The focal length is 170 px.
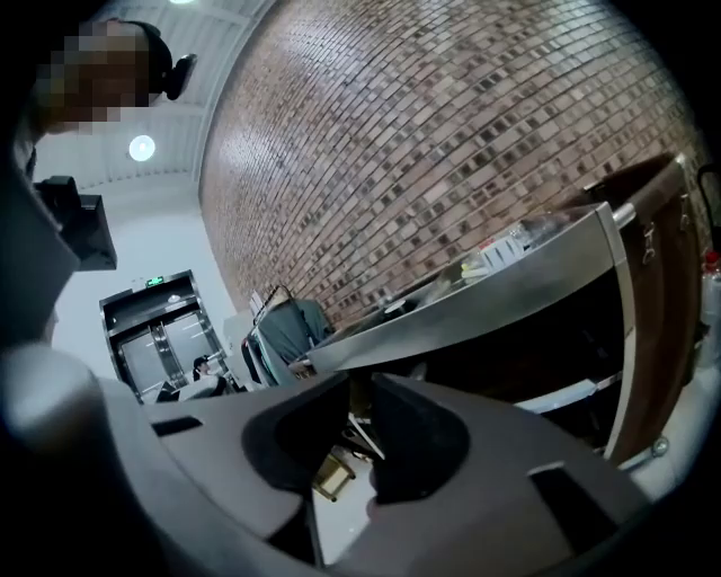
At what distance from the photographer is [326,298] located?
112.9 centimetres

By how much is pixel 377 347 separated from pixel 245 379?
2.331 metres

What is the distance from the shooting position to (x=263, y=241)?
1404 mm

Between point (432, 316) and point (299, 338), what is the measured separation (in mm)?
949

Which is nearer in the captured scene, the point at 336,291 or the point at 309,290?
the point at 336,291

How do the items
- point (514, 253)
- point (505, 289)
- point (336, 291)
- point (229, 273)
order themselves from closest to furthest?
1. point (505, 289)
2. point (514, 253)
3. point (336, 291)
4. point (229, 273)

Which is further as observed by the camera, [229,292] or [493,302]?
[229,292]

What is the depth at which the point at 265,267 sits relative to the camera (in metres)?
1.513

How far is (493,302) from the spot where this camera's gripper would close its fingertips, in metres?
0.206

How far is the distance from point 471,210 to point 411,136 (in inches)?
15.38

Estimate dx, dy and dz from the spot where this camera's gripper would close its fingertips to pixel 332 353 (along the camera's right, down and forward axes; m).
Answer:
(-0.068, 0.123, 0.321)

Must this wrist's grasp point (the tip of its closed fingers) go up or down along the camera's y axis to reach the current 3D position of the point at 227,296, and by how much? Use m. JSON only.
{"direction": "down", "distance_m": 0.147}

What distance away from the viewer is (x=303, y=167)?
2.953 ft

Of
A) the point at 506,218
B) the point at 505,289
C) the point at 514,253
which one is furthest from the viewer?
the point at 506,218

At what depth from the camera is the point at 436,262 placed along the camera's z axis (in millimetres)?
677

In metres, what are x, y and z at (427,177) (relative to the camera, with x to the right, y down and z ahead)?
(0.264, -0.436, 0.587)

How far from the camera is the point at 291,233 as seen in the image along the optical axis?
113.9cm

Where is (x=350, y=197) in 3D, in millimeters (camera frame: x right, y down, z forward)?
(-53, -447, 800)

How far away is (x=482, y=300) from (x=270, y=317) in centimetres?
106.3

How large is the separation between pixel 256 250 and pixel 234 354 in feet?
4.590

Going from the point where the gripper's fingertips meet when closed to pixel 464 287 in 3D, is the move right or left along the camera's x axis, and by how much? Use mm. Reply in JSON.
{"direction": "right", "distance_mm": 150}

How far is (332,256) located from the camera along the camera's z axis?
98.3 cm

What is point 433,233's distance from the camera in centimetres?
65.0

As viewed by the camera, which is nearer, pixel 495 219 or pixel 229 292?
pixel 495 219

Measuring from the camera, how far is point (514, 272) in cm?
17.1

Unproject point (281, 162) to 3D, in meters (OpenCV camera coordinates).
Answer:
(-0.574, -0.884, 0.993)

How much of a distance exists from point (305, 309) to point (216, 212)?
8.252 ft
